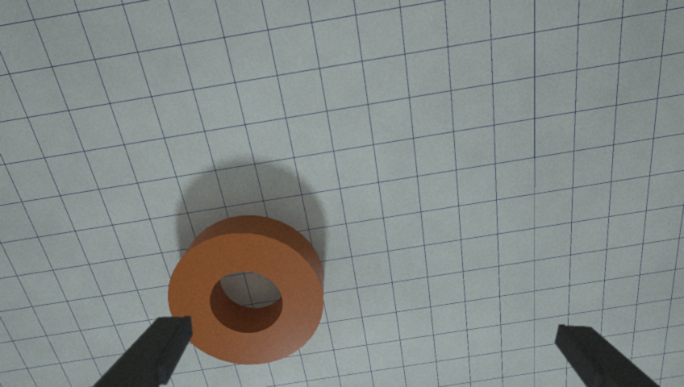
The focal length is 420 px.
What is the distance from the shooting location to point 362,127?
0.18 meters

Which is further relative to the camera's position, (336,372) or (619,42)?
(336,372)

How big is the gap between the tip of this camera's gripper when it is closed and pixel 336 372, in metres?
0.14

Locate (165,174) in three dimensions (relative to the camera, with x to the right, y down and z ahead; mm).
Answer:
(-77, -8, 183)

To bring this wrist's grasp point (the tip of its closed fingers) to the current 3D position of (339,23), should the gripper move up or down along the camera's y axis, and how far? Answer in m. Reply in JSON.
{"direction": "up", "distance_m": 0.100}

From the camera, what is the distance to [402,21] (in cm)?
16.4

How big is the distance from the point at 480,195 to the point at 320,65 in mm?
91

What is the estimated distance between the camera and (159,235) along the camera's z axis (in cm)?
19.2

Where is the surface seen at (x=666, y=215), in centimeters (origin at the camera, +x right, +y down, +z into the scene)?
(15.3, 1.0, 19.7)

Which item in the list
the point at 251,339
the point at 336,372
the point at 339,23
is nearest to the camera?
the point at 339,23

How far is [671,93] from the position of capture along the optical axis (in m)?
0.18

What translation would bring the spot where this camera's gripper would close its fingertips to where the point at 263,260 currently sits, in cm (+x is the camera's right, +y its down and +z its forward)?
(-4.1, -0.5, 7.3)

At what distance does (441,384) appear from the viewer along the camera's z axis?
22.8cm

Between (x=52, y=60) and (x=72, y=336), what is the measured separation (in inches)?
5.27

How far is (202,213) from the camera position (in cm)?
18.9

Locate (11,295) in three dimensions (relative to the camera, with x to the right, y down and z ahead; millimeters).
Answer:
(-158, 49, 201)

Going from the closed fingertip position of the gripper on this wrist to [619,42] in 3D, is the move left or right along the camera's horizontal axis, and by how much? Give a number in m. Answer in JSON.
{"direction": "right", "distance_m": 0.104}

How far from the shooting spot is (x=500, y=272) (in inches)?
8.05

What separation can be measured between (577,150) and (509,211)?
0.04 m

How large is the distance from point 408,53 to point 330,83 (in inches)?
1.33

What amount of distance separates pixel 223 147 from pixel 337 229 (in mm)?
63

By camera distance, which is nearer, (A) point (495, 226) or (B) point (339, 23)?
(B) point (339, 23)

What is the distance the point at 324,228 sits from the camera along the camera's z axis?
0.19 meters

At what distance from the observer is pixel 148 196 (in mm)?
186

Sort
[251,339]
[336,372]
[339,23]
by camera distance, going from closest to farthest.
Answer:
[339,23] < [251,339] < [336,372]
